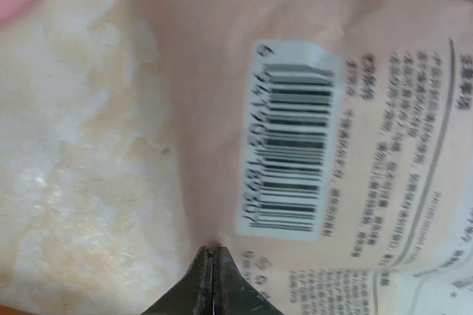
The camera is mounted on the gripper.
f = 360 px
[INFO] the barcode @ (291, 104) L/R of the fingertips: right
